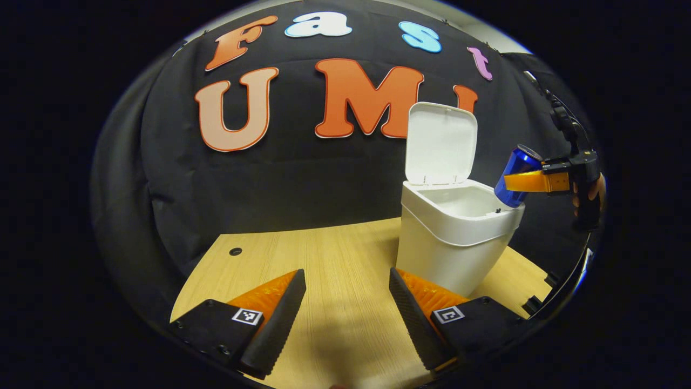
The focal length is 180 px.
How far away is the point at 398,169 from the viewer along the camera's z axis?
612mm

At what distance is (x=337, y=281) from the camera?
1.429 ft

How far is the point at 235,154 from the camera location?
47.2 cm

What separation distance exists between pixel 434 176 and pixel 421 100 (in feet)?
1.195

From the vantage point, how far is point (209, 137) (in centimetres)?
41.2

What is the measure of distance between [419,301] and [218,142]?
0.653 metres

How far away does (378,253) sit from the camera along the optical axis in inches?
21.86

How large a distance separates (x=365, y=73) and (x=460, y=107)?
1.408ft

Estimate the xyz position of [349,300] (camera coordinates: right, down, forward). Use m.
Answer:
(0.009, 0.304, 0.367)

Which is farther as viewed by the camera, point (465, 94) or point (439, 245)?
point (465, 94)

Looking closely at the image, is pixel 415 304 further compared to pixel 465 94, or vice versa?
pixel 465 94

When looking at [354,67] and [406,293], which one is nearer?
[406,293]

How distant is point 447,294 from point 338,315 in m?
0.349

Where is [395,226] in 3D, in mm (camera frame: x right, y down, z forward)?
(214, 144, 691)

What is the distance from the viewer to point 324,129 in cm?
49.9

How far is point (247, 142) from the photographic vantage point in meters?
0.461

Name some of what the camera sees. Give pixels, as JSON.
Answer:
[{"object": "pop can", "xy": [520, 161]}]

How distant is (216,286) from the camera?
338 mm
